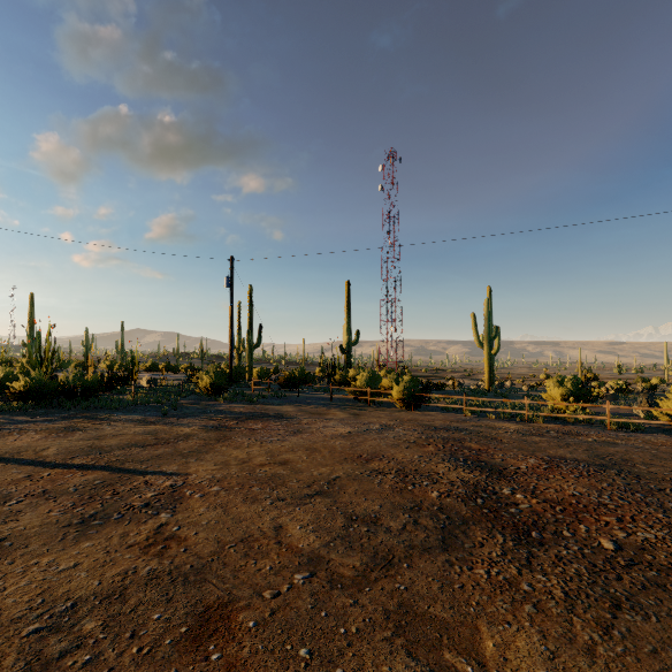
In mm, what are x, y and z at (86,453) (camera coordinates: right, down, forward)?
(-5527, 2649, 7876)

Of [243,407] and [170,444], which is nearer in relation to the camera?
[170,444]

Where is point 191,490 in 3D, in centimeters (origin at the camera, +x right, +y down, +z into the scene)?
(-226, 244, 558)

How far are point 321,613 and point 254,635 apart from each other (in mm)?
550

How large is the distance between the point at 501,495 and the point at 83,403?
613 inches

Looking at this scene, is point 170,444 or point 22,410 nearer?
point 170,444

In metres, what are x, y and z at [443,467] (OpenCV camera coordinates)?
(2.01, 2.52, 6.92)

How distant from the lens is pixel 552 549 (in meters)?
4.03

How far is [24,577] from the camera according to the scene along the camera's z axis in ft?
10.7

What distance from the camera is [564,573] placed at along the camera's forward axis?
3.51 metres

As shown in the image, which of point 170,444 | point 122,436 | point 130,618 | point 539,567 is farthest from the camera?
point 122,436

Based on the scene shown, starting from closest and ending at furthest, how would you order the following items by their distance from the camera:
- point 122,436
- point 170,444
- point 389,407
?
point 170,444, point 122,436, point 389,407

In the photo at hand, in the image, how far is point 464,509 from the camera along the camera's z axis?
5063 millimetres

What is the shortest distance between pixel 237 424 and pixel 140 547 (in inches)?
334

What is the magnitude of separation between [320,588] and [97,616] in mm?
1806

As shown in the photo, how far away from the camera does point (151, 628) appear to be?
2673 millimetres

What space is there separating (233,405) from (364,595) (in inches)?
594

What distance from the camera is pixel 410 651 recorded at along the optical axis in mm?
2525

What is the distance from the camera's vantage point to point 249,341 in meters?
32.7

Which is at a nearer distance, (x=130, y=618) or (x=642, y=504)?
(x=130, y=618)

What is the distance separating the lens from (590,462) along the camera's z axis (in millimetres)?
7552

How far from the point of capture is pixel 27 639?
253cm

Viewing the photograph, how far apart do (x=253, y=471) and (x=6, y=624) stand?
413cm
